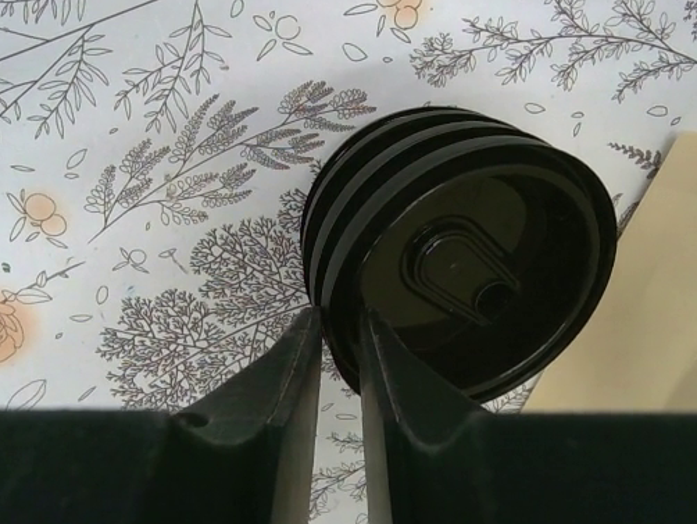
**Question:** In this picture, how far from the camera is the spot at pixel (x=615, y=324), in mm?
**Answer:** 205 mm from the camera.

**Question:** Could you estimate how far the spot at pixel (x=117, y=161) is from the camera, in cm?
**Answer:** The camera is 18.8 cm from the spot at pixel (x=117, y=161).

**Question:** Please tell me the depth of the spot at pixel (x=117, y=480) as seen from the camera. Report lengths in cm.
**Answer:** Approximately 3.2 cm.

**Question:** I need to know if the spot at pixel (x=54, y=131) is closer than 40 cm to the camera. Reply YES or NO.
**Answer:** YES

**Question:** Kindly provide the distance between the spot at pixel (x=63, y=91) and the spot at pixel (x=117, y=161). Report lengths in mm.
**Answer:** 28 mm or so.

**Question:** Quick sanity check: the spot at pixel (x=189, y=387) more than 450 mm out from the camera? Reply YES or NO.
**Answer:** NO

